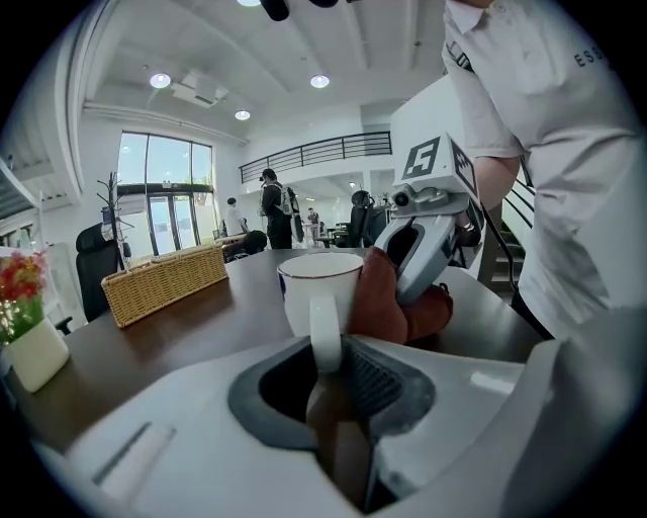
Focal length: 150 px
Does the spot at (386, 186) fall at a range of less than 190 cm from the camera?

no

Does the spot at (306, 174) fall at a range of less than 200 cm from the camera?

no

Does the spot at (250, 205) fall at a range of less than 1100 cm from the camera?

yes

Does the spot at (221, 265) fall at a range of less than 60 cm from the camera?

yes

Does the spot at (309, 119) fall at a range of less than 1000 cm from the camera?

yes

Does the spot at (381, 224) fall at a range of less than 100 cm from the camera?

no

